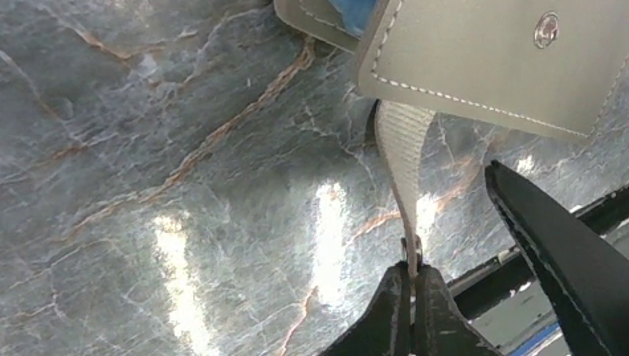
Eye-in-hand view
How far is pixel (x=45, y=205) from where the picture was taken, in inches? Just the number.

4.4

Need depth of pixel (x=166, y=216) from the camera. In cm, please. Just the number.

12.8

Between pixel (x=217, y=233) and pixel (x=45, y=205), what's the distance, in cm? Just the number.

3.7

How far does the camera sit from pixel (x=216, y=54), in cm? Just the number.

11.5

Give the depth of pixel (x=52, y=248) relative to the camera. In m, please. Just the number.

0.118

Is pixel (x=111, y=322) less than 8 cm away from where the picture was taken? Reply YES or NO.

NO

